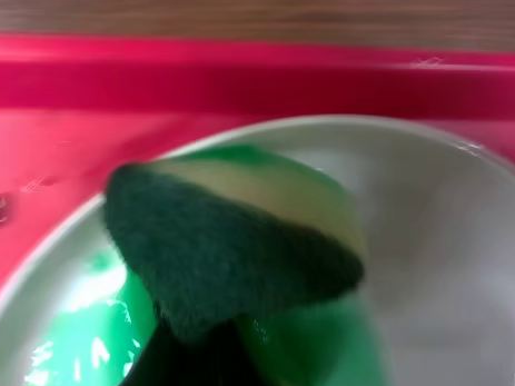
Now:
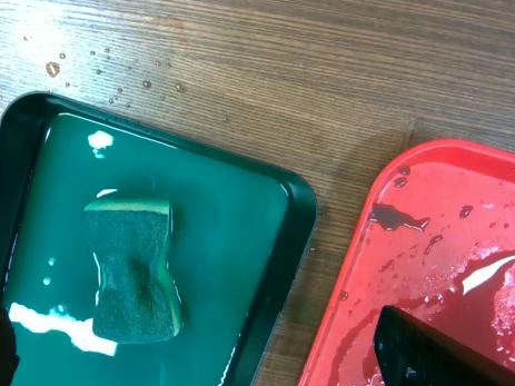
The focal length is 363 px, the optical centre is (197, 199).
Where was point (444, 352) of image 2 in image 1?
on the gripper
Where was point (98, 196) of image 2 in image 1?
out of view
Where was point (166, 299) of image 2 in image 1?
out of view
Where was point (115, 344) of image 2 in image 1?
out of view
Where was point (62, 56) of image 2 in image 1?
out of view
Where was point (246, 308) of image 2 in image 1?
out of view
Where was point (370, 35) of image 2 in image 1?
out of view
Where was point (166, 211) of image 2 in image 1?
out of view
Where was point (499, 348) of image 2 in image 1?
out of view
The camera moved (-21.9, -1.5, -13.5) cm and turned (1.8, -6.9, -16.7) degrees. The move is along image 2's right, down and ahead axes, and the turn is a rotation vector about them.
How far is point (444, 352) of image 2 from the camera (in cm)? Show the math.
Same point in image 1: it moves with the camera, so can't triangulate
Depth by eye ≈ 6.9 cm
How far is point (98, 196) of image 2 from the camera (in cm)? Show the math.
Same point in image 1: out of view, so can't triangulate
Depth by eye ≈ 24.6 cm
